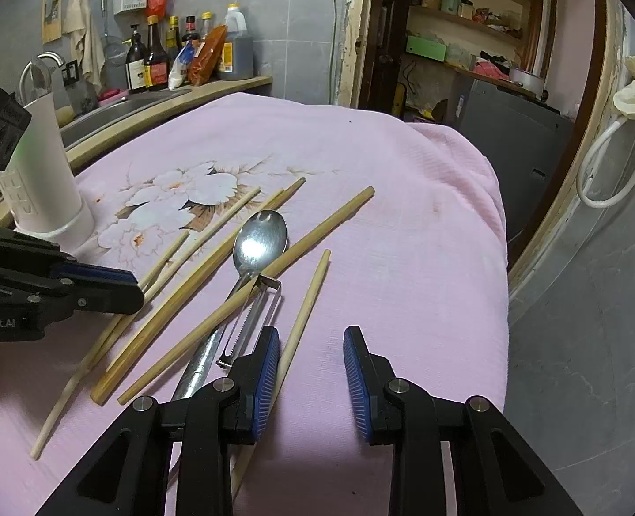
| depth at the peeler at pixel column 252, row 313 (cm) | 13.9 |
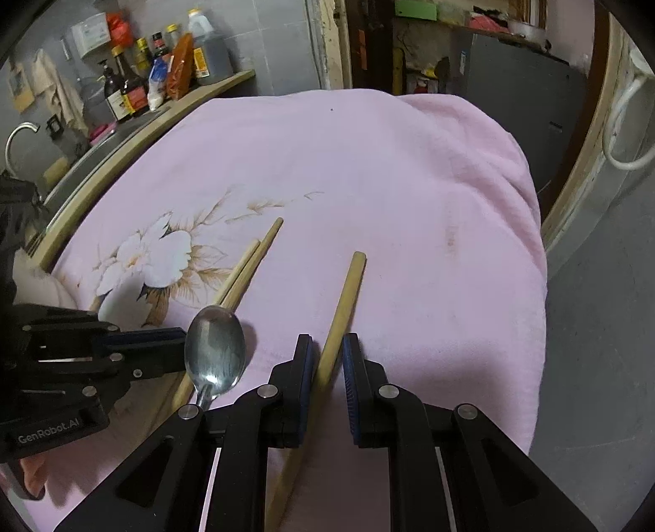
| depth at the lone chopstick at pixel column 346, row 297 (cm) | 12.9 |
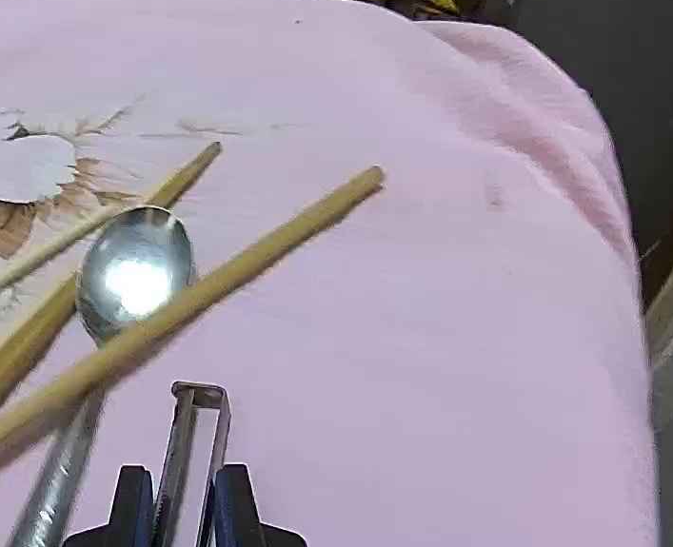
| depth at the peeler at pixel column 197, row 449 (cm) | 13.4 |
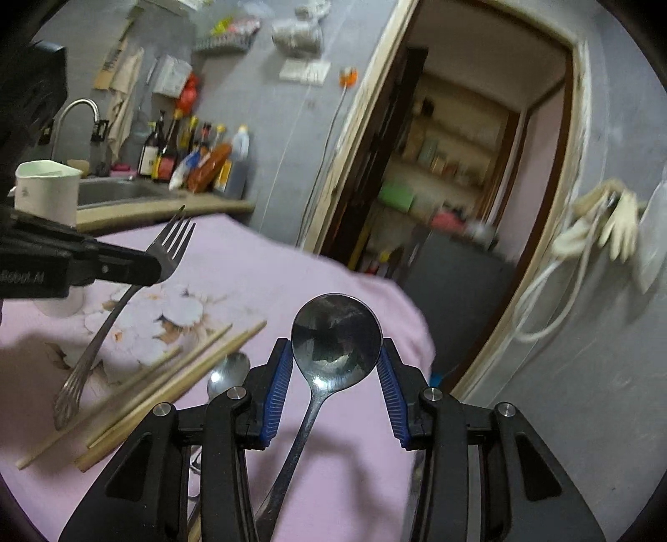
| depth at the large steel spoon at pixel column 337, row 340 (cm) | 11.2 |
